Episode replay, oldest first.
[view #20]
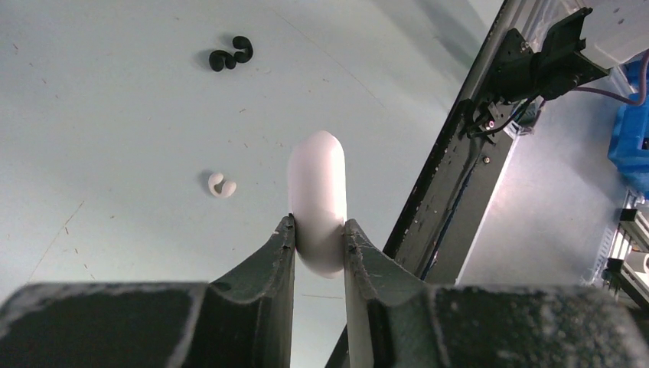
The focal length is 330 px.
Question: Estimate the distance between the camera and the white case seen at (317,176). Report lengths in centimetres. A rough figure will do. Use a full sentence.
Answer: Seen from the camera, the white case seen at (317,176) lies at a depth of 14 centimetres.

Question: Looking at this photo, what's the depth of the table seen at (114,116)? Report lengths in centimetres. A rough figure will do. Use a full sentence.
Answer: The distance from the camera to the table seen at (114,116) is 30 centimetres.

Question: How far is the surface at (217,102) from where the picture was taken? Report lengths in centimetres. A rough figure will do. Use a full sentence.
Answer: Seen from the camera, the surface at (217,102) lies at a depth of 34 centimetres.

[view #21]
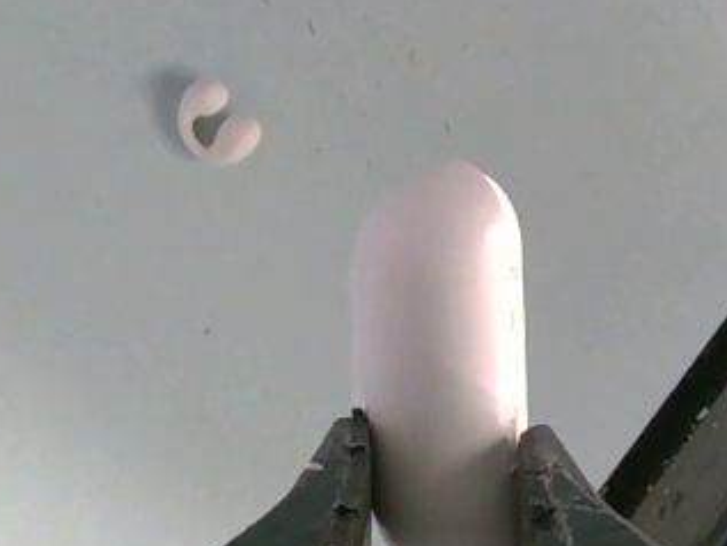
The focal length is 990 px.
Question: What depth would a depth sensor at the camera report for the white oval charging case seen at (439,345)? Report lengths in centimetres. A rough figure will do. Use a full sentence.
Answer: The distance from the camera to the white oval charging case seen at (439,345) is 14 centimetres.

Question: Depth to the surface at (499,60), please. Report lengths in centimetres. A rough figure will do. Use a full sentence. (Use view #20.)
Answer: The range from the camera to the surface at (499,60) is 52 centimetres.

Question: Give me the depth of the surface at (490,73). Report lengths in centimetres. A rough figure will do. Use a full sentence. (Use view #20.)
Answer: The surface at (490,73) has a depth from the camera of 52 centimetres.

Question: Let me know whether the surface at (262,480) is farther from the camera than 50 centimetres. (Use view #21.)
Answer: no

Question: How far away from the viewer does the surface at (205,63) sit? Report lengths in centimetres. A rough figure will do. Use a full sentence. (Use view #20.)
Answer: In camera coordinates, the surface at (205,63) has a depth of 34 centimetres.

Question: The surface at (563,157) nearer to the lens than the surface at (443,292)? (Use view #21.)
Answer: no

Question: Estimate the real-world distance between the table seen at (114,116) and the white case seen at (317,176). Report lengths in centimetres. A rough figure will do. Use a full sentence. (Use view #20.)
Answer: Taking depth into account, the table seen at (114,116) and the white case seen at (317,176) are 26 centimetres apart.

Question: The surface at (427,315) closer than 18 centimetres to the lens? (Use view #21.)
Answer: yes

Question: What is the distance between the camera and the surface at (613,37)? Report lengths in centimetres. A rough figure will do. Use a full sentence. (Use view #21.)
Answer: The depth of the surface at (613,37) is 41 centimetres.

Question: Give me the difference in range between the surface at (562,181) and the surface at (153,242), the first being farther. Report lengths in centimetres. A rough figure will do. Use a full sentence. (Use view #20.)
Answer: The depth of the surface at (562,181) exceeds that of the surface at (153,242) by 31 centimetres.

